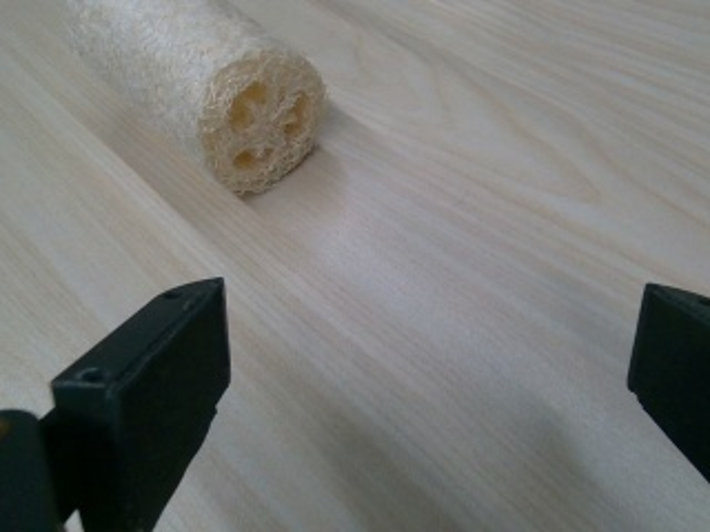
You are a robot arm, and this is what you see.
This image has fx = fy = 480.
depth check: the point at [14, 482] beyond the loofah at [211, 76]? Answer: No.
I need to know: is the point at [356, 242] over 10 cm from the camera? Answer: Yes.
